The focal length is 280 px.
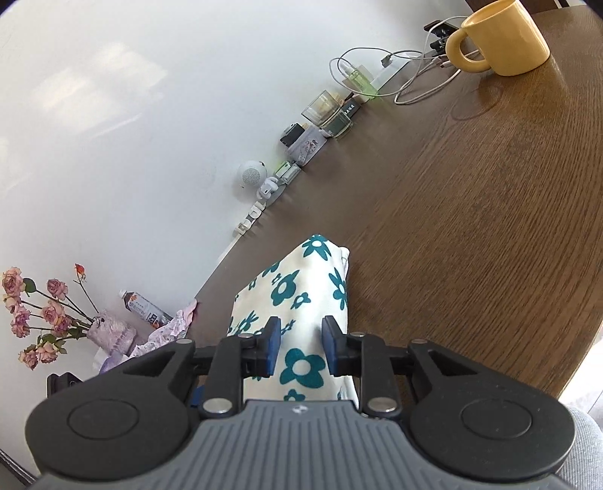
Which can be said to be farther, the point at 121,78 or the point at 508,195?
the point at 121,78

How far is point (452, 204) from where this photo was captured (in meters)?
0.197

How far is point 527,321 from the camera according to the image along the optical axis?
10.1 centimetres

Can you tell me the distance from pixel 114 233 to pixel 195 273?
0.298 meters

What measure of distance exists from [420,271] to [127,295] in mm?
855

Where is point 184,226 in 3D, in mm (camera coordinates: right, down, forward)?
(-349, -86, 786)

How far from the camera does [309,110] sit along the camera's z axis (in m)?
0.607

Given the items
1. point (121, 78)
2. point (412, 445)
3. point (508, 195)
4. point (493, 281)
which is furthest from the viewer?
point (121, 78)

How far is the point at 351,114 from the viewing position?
68.7 cm

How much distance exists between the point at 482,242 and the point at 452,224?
0.113 feet

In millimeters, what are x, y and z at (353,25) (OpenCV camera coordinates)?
(173, -767, 693)

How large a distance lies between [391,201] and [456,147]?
0.090 metres

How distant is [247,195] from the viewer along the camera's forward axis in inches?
31.69

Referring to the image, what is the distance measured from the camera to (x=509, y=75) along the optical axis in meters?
0.211

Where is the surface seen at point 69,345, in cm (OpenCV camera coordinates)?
(-92.8, 36.0, 79.6)

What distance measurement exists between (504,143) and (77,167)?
100.7 cm

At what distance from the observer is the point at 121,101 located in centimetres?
62.4

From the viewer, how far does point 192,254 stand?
2.677ft

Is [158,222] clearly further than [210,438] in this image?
Yes

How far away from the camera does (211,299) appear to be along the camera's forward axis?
633 millimetres

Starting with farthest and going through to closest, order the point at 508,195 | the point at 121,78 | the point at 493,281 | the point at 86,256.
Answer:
the point at 86,256
the point at 121,78
the point at 508,195
the point at 493,281

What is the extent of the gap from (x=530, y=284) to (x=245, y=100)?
2.671 feet
